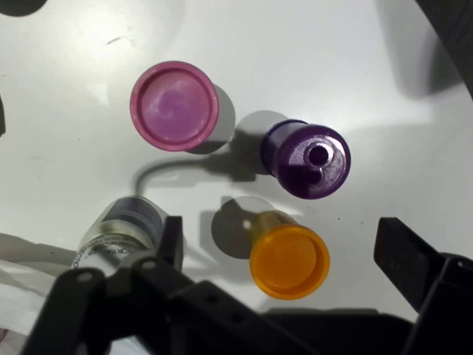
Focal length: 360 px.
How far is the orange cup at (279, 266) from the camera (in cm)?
23.5
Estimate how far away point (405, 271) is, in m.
0.136
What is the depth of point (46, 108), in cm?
25.7
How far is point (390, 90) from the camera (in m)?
0.263
